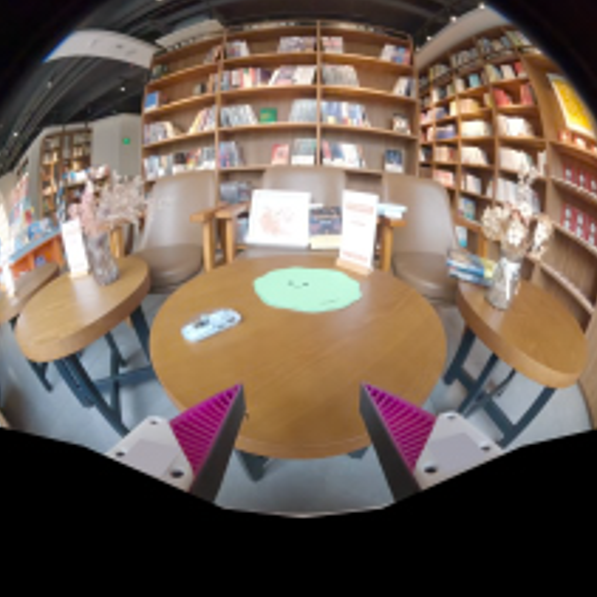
Query: Which is at less depth: the point at (306, 236) or the round green mat? Tell me briefly.
Result: the round green mat
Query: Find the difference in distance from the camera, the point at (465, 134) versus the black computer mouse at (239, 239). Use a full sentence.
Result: I can't find the black computer mouse in this picture.
